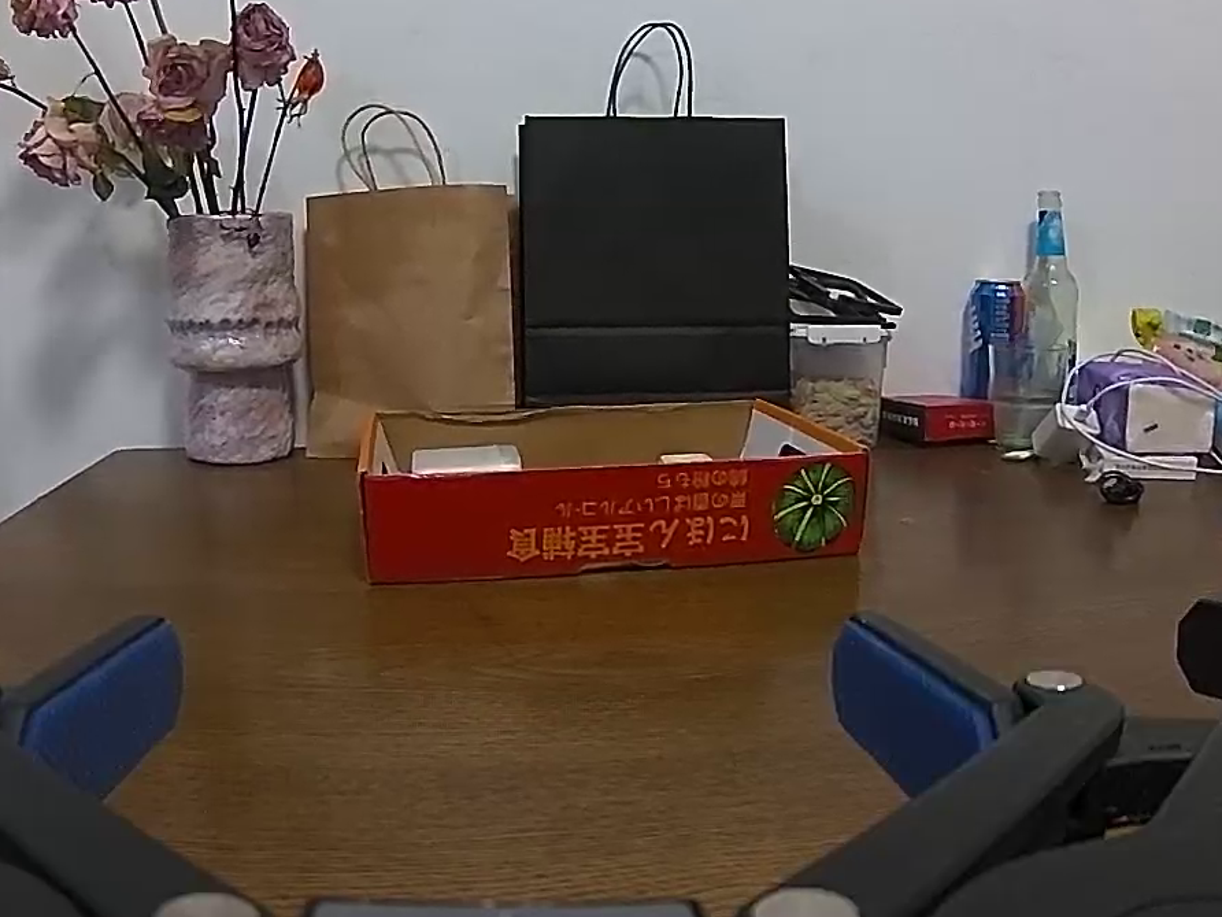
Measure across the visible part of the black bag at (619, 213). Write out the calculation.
Real size ≈ 25.8 cm
Edges: (519, 215), (786, 211)
Apparent size = sqrt((786 - 519)^2 + (215 - 211)^2) = 267 px
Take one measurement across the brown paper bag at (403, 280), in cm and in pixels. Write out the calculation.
Real size ≈ 21.1 cm
Edges: (306, 282), (510, 279)
Apparent size = sqrt((510 - 306)^2 + (282 - 279)^2) = 204 px
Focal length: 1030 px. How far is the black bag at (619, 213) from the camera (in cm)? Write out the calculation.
Depth = focal length * real size / apparent size = 1030 * 25.8 / 267 = 99.5 cm
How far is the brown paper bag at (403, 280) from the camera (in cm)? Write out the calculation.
Depth = focal length * real size / apparent size = 1030 * 21.1 / 204 = 106.5 cm
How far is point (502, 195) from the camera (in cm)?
100.3
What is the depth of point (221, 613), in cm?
57.4
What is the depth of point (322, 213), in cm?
102.8
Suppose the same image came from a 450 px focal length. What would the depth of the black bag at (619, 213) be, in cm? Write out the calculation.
Depth = focal length * real size / apparent size = 450 * 25.8 / 267 = 43.5 cm
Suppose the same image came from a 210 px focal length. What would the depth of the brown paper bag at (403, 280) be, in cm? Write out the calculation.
Depth = focal length * real size / apparent size = 210 * 21.1 / 204 = 21.7 cm
